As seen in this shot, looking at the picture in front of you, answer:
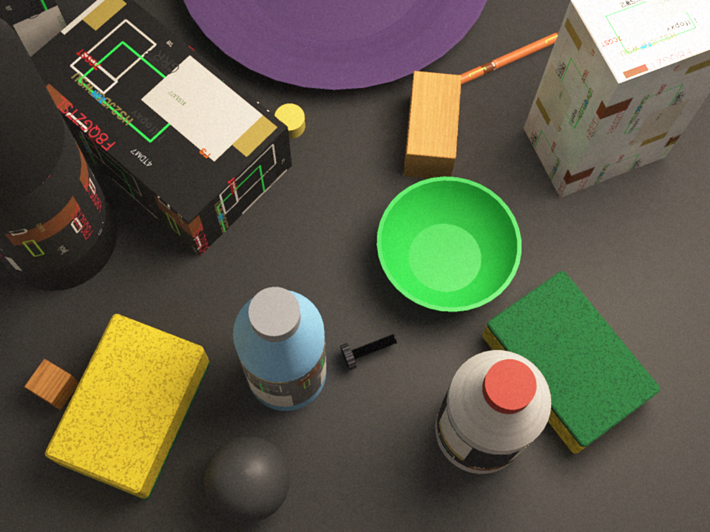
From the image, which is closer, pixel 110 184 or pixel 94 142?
pixel 94 142

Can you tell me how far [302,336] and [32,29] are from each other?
0.36 m

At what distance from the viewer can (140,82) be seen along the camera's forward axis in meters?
0.72

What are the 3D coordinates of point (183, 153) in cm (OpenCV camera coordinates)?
(-12.1, -8.0, 70.6)

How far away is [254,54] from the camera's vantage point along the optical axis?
31.08 inches

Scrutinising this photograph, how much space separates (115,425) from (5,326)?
0.13 meters

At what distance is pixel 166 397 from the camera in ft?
2.21

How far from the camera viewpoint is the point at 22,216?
2.019 feet

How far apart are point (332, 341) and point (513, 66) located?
0.27 meters

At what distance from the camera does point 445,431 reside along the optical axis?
658mm

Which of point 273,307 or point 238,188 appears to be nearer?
point 273,307

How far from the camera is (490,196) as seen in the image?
28.88 inches

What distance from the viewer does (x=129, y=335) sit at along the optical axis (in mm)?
687

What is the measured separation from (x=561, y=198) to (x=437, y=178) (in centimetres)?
10.5

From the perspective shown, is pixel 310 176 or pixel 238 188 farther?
pixel 310 176

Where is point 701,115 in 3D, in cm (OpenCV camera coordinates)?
(27.6, -12.0, 79.7)

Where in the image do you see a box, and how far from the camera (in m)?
[163, 120], 0.715 m

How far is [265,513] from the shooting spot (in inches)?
25.54

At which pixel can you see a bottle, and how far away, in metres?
(281,348), 0.599 metres
